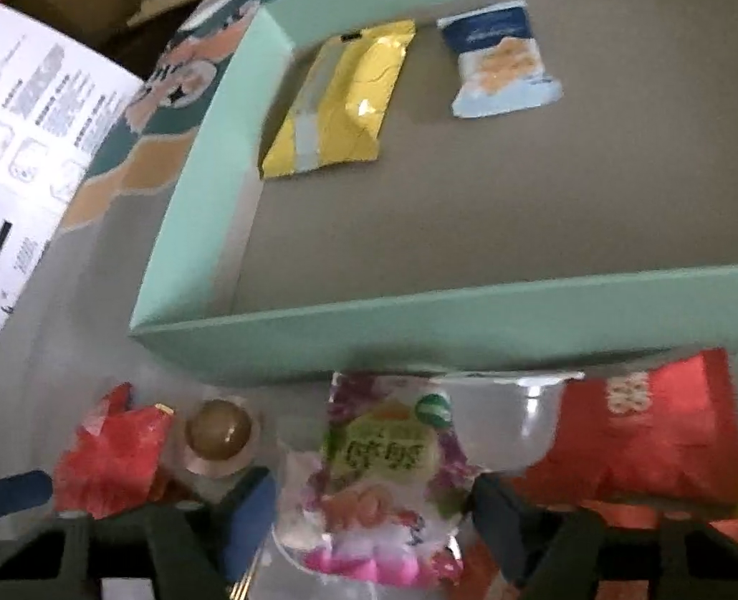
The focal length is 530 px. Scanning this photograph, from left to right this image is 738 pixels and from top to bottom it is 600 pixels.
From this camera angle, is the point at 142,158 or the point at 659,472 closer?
the point at 659,472

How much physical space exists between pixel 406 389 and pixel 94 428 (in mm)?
141

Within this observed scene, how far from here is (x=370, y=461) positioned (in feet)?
0.540

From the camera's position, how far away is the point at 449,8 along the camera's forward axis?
0.967ft

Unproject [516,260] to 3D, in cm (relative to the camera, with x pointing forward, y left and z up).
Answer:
(20.3, -5.7, 1.6)

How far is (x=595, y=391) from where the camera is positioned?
0.154 metres

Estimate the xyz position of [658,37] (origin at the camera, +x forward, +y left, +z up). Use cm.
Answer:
(23.2, -15.4, 14.6)

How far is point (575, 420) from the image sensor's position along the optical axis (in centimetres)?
15.4

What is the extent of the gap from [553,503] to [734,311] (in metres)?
0.081

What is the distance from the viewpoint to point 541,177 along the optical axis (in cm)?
21.8

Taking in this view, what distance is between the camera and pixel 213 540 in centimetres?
8.9

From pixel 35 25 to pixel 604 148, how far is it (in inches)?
21.62

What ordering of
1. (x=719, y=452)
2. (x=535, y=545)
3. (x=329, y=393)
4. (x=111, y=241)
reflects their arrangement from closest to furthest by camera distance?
(x=535, y=545) < (x=719, y=452) < (x=329, y=393) < (x=111, y=241)

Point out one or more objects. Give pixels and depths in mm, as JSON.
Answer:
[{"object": "green box", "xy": [528, 325], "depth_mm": 154}, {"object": "pink-and-green pouch", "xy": [379, 475], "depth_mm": 159}]

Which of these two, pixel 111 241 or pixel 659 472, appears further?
pixel 111 241

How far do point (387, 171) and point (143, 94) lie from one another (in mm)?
340

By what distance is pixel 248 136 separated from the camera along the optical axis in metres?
0.286

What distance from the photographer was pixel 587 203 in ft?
0.665
